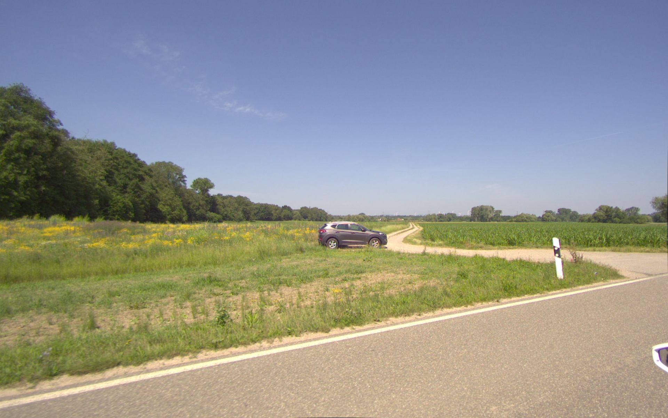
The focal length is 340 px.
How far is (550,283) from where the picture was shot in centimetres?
753

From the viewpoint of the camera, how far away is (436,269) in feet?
38.9

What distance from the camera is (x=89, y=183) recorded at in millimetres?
73787

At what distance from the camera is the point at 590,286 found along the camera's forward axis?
23.6 feet

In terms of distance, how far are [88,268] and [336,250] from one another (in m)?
10.9

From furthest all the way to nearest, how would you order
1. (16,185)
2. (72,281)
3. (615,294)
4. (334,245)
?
1. (16,185)
2. (334,245)
3. (72,281)
4. (615,294)

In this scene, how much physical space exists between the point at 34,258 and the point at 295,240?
11283mm

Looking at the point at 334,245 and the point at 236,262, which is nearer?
the point at 236,262

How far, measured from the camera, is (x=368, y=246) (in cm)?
1889

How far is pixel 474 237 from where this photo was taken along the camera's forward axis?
27746 millimetres

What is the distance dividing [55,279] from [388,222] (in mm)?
54345

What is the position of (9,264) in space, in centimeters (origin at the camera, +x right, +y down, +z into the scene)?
(-1119, 172, 1171)

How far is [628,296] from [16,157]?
76.2 metres

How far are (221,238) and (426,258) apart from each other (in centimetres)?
1085

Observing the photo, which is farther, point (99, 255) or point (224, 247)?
point (224, 247)

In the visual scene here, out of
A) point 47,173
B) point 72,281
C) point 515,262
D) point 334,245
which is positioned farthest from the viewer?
point 47,173

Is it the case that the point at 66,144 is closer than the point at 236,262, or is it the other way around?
the point at 236,262

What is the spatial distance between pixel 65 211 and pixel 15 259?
71763 millimetres

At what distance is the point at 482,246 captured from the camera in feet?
69.9

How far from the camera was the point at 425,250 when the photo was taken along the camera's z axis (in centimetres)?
1662

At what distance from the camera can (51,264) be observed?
40.9ft

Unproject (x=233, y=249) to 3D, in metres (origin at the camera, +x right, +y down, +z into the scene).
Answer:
(-5.00, 1.81, 16.73)

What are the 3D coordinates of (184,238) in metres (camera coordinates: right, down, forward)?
(-8.39, 1.43, 18.88)
